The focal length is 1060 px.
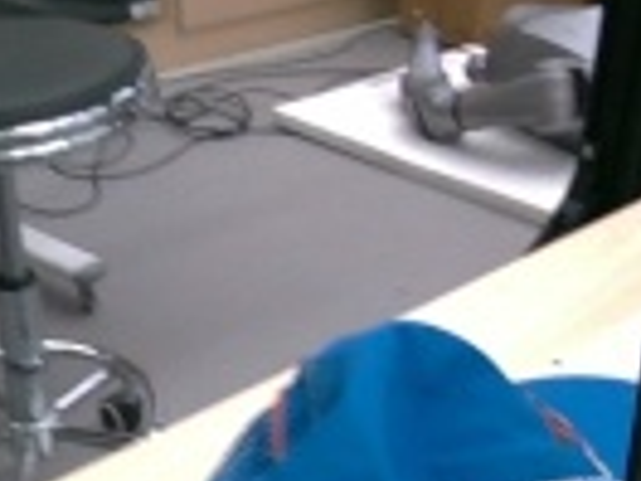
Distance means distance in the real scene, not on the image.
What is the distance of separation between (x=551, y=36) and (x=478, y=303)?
1.776 metres

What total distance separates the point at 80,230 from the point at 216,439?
5.470 feet

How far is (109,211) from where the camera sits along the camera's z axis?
6.787 ft

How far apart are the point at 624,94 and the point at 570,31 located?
2.911 feet

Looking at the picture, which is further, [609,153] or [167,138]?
[167,138]

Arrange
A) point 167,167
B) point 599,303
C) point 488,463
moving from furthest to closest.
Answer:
point 167,167, point 599,303, point 488,463

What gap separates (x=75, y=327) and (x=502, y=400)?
148.6 cm

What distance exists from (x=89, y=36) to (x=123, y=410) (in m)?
0.511

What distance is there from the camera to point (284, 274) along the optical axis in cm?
183.3

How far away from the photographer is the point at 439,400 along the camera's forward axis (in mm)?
230

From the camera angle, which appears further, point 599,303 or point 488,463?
point 599,303

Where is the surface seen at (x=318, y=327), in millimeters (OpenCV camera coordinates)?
(-8, 140, 1678)

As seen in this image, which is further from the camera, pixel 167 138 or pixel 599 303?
pixel 167 138

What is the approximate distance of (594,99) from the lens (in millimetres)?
1371

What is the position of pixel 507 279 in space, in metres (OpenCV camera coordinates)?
(0.084, 0.019, 0.507)

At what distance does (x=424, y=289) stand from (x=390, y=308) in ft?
0.285

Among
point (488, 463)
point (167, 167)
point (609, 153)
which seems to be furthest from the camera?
point (167, 167)

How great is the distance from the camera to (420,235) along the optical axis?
1.974 metres

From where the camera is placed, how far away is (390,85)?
104.39 inches

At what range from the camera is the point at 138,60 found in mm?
1020

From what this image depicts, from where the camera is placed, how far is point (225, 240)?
1949 millimetres

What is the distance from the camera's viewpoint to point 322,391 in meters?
0.206

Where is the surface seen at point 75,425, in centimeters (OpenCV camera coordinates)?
(-32.4, 24.2, 134.6)
